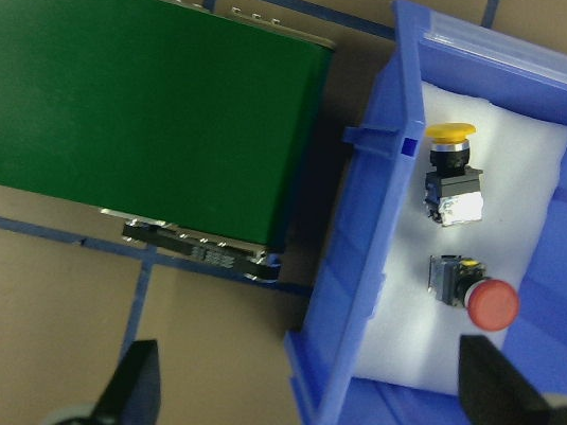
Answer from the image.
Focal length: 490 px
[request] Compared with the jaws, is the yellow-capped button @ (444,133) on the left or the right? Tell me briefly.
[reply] Hmm, right.
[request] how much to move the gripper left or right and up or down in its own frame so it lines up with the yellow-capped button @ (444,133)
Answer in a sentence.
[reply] Shift 4.8 inches right and 2.4 inches up.
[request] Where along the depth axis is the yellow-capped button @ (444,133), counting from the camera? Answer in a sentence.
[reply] The depth is 14.9 inches.
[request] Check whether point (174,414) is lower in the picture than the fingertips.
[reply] Yes.
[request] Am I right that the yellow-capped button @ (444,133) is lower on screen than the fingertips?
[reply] No.
